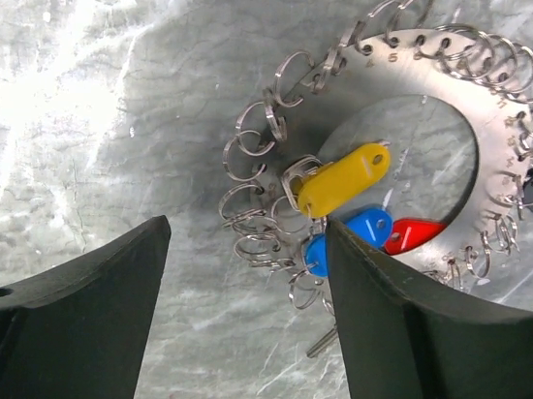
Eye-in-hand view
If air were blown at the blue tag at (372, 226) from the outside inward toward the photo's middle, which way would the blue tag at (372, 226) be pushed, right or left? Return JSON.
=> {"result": "left"}
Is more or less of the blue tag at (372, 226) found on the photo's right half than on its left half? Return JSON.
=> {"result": "more"}
